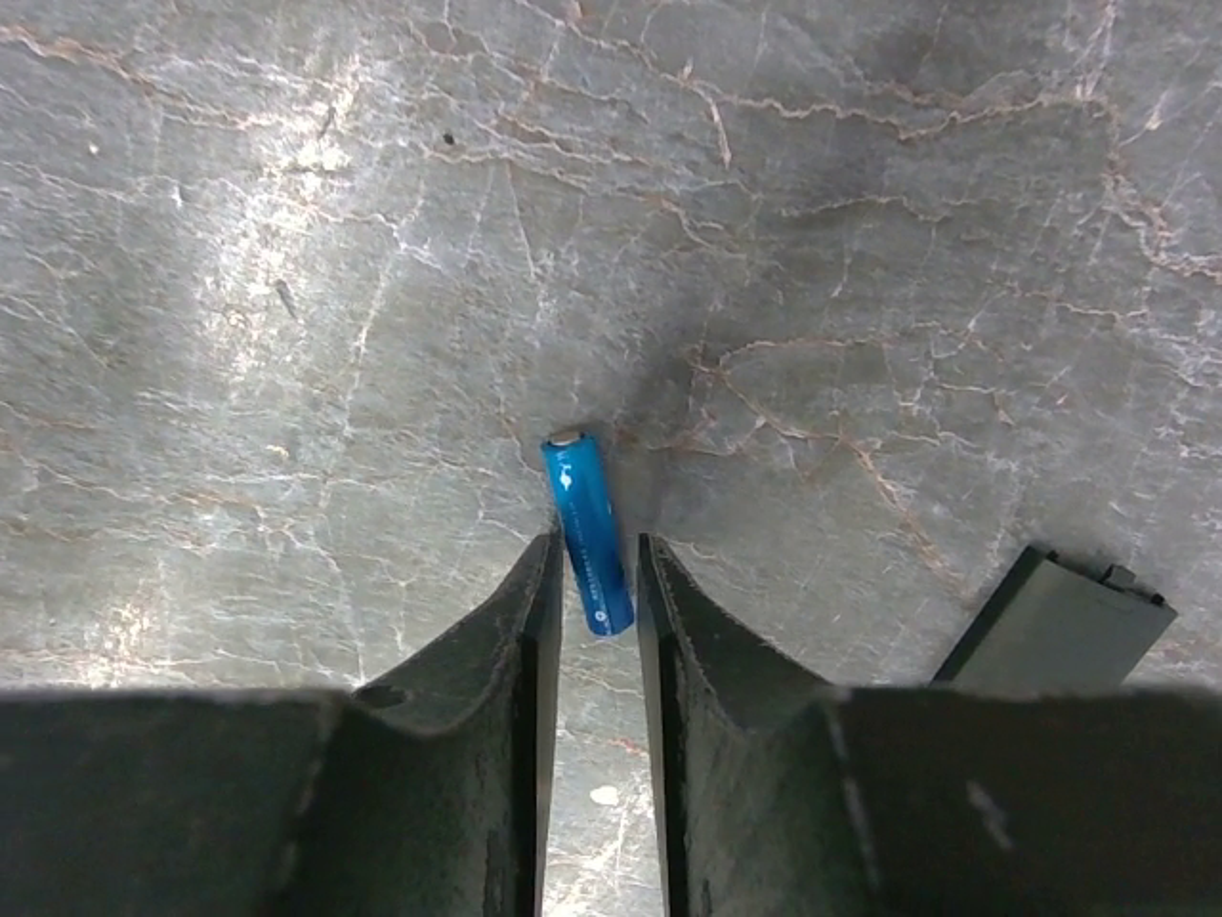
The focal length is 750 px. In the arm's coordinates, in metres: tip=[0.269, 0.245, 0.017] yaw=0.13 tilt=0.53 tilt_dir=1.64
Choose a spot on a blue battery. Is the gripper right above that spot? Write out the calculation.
Blue battery: pixel (589, 533)
Going straight down, the gripper lands at: (596, 550)
Error right in the picture ≈ -0.001 m
Error up in the picture ≈ 0.004 m
Picture right, in the arm's axes = (cos(yaw), sin(yaw)) = (cos(0.13), sin(0.13)) = (0.992, 0.130)
Picture up, in the arm's axes = (-sin(yaw), cos(yaw)) = (-0.130, 0.992)
Move = error right * picture right + error up * picture up = -0.001 * (0.992, 0.130) + 0.004 * (-0.130, 0.992) = (-0.002, 0.004) m
New position = tip + move = (0.269, 0.245) + (-0.002, 0.004) = (0.267, 0.249) m
Length of the move = sqrt((-0.002)^2 + 0.004^2) = 0.004 m
Lined up (within 0.02 m)? 0.004 < 0.02, so yes
